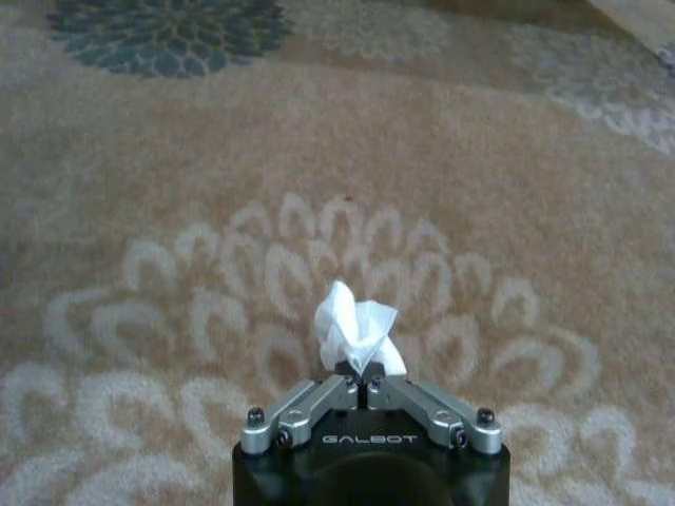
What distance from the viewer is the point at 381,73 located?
20.13 inches

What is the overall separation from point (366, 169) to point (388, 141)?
5.5cm

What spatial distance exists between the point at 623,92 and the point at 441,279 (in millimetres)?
515

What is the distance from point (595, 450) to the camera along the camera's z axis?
0.221 meters

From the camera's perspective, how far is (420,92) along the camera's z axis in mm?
488

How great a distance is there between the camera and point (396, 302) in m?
0.274

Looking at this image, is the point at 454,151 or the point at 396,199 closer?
the point at 396,199

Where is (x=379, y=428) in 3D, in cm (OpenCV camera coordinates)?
(1.5, 4.9, 13.3)

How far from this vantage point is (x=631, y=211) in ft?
1.235

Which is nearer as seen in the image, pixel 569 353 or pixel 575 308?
pixel 569 353

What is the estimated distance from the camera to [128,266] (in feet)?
0.877

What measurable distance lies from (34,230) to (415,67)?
49.2cm

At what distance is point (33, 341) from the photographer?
225 mm

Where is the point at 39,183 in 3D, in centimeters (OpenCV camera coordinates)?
(-27.4, -5.2, 30.9)

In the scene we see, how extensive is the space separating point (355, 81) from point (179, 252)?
31.6cm

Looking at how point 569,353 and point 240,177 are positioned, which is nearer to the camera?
point 569,353

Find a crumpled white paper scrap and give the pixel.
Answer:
(353, 333)

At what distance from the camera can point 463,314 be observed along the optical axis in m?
0.273
